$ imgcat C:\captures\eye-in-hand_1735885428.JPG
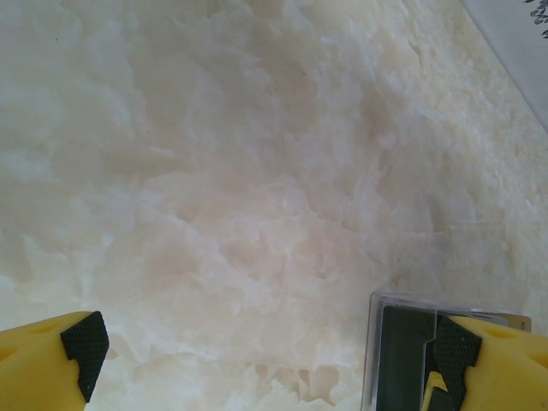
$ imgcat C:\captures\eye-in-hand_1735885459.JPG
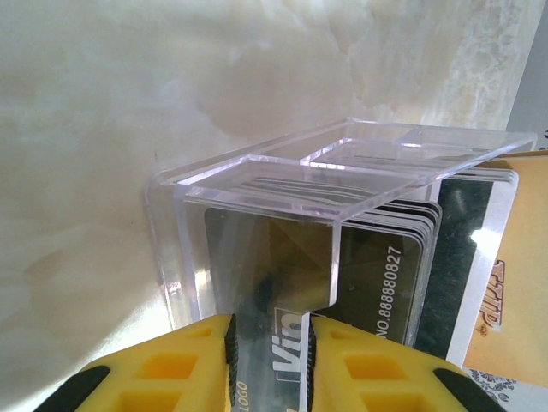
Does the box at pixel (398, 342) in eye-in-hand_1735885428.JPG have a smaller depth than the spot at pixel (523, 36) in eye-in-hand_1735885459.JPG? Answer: yes
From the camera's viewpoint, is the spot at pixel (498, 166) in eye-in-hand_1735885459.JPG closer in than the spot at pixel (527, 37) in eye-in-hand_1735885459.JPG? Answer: yes
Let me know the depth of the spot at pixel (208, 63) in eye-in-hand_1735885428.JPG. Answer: ~20.6 centimeters
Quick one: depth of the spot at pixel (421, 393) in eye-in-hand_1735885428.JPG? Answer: ~25.3 centimeters
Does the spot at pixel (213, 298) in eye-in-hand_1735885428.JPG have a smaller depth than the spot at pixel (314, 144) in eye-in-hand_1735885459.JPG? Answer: no
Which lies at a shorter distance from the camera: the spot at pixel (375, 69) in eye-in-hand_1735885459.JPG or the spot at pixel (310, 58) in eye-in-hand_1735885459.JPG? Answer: the spot at pixel (310, 58) in eye-in-hand_1735885459.JPG
